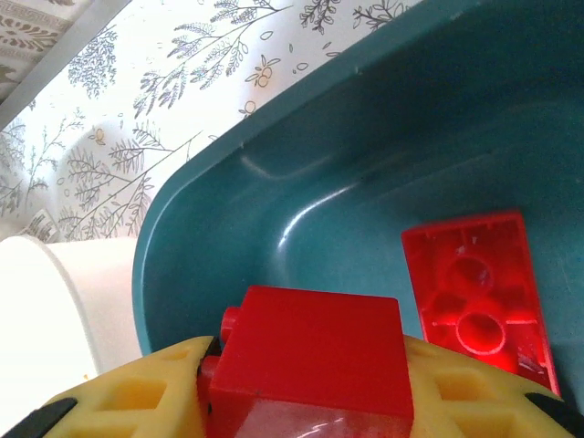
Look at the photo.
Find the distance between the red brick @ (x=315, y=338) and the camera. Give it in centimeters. From the lens, the red brick @ (x=315, y=338) is about 7.1 centimeters away.
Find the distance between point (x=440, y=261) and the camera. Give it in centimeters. From the lens, point (x=440, y=261) is about 10.4 centimeters away.
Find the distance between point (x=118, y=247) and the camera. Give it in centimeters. From the lens, point (x=118, y=247) is about 19.0 centimeters away.
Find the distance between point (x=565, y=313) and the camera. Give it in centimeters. From the lens, point (x=565, y=313) is about 10.4 centimeters away.
